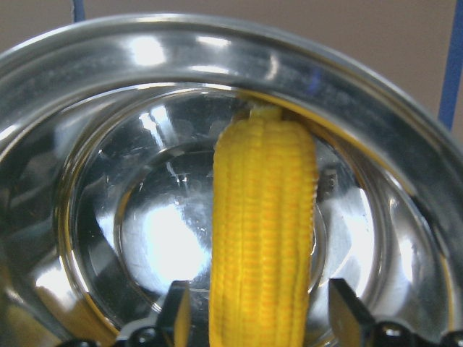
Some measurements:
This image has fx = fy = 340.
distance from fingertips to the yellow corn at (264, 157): 7 cm.
